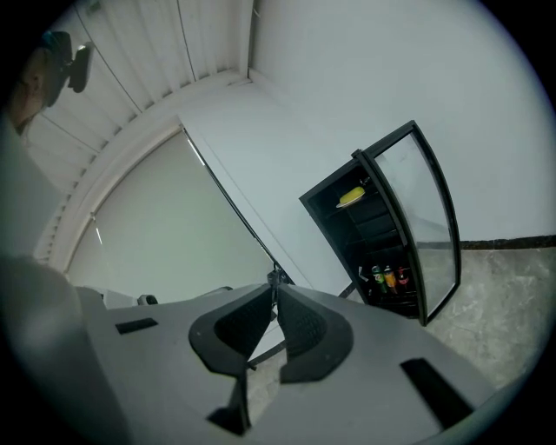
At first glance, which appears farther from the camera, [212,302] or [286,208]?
[286,208]

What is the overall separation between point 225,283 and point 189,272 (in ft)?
1.225

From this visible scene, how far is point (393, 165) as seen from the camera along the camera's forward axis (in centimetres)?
39.4

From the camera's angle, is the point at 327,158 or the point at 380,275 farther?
the point at 327,158

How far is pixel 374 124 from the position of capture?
26.89 inches

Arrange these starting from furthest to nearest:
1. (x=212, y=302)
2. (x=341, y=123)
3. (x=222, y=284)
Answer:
(x=222, y=284) > (x=341, y=123) > (x=212, y=302)

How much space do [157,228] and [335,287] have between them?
185.7 centimetres

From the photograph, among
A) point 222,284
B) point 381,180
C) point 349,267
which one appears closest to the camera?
point 381,180

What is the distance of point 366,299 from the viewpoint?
71.5 cm

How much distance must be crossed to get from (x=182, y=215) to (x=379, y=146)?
1540 mm

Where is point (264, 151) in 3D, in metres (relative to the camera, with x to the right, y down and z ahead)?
(-0.125, -0.641, 1.109)

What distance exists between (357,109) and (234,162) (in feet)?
3.518

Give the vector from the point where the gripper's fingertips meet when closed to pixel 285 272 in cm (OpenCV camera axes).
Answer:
(6.6, 37.2, 95.6)

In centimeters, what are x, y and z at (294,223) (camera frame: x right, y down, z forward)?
(13.9, 1.5, 108.9)

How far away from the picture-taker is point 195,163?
1.208m

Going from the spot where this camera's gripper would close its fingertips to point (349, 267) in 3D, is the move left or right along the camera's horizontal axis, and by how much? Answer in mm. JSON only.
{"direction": "right", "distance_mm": 426}

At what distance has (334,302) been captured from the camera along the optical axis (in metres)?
0.070

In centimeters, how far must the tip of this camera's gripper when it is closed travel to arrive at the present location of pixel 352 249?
80.9

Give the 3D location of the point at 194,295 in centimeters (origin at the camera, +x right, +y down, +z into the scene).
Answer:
(-84.4, 73.4, 108.7)

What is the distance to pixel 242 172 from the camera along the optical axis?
105.9 centimetres

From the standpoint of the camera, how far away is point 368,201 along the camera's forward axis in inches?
28.42

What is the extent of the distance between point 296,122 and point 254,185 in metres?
0.873

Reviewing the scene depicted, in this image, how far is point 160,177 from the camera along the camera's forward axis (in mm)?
1110

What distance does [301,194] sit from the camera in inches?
44.26

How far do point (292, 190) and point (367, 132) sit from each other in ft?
2.536

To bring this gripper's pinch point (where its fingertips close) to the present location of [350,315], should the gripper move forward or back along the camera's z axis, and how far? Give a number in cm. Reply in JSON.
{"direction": "back", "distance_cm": 5.1}
